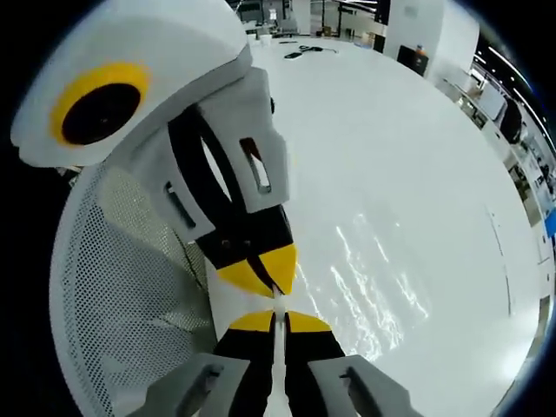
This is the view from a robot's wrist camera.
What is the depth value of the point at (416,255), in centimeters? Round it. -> 19
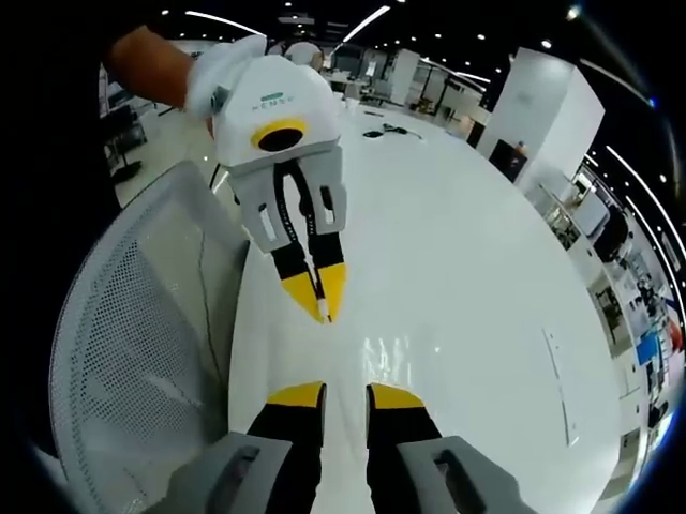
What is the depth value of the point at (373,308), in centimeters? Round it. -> 30
